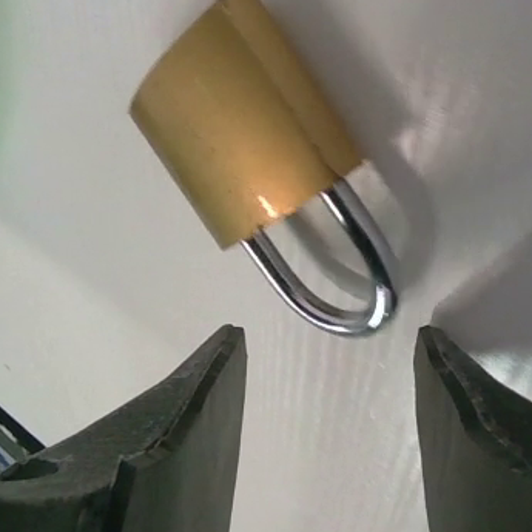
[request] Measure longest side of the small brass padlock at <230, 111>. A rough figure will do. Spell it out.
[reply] seven centimetres
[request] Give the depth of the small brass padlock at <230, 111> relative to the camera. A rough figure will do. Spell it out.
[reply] thirteen centimetres
